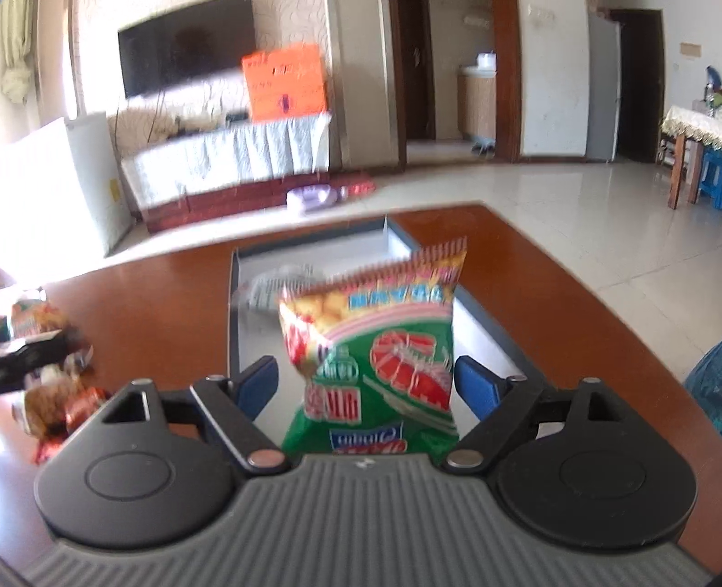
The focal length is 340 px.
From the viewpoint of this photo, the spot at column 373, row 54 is 179 centimeters away.
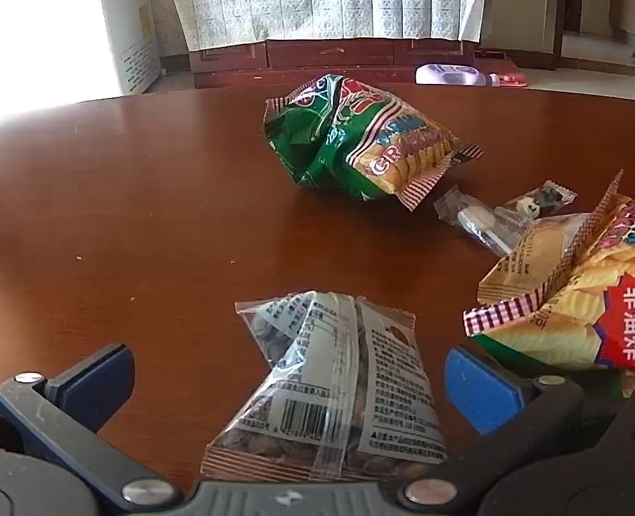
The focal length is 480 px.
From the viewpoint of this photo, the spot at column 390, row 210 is 29 centimeters away.
